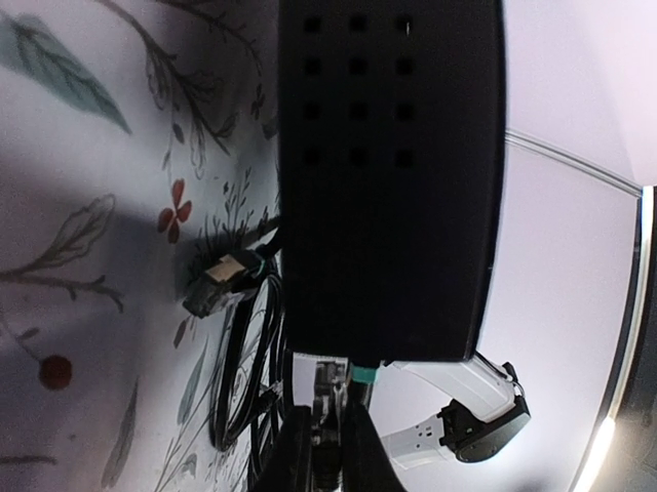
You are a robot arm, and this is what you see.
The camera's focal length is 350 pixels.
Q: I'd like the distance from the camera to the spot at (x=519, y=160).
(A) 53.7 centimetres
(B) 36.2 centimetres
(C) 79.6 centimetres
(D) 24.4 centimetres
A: C
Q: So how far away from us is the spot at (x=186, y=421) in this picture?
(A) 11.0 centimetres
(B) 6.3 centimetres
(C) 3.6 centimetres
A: A
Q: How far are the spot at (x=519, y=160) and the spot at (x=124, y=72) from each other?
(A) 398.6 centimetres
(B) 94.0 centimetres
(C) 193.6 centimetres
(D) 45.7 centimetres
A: B
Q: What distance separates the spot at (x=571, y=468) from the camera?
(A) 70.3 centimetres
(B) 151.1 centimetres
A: A
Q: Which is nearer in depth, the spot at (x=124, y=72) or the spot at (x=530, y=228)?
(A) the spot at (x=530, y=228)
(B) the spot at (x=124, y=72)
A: B
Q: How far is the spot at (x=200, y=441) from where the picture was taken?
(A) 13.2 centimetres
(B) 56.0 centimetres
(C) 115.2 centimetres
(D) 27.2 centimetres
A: A
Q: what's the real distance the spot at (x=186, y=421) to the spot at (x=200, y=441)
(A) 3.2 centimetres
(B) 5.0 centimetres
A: A
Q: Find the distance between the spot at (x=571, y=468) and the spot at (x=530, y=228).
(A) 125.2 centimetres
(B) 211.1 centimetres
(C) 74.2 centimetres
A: C
